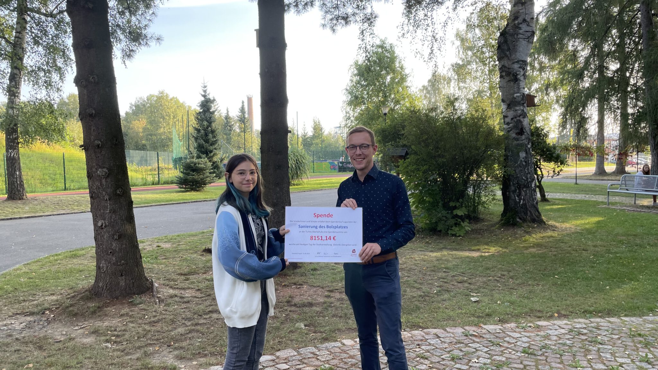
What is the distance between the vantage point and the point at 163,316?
14.7ft

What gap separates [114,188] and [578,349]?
5158mm

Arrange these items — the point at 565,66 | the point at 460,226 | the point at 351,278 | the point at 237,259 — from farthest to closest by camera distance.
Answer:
the point at 565,66 > the point at 460,226 > the point at 351,278 > the point at 237,259

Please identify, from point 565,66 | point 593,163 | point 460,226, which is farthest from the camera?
point 593,163

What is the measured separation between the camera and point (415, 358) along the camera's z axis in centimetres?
345

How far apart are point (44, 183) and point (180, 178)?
409 inches

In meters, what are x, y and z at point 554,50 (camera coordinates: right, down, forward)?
(9.01, -5.38, 16.14)

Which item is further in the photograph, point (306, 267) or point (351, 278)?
point (306, 267)

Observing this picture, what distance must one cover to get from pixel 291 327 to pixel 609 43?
56.2ft

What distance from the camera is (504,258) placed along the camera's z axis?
723cm

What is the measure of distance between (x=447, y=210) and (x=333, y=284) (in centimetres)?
479

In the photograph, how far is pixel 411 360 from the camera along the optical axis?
3.41 m

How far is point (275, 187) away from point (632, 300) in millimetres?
4799

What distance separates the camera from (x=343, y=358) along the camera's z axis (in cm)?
346

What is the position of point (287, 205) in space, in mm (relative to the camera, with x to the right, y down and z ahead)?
(-652, 317, 6266)

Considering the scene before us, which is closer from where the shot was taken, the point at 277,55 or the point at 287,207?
the point at 287,207

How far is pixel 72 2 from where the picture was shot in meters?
4.69

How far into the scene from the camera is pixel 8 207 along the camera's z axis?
14.6 meters

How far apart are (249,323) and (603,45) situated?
58.2ft

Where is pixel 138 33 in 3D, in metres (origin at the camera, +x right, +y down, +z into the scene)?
(-3.42, -2.72, 7.23)

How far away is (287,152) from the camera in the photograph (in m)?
6.02

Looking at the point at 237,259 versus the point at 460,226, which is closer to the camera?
the point at 237,259

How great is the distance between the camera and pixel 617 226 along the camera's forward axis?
9500 mm
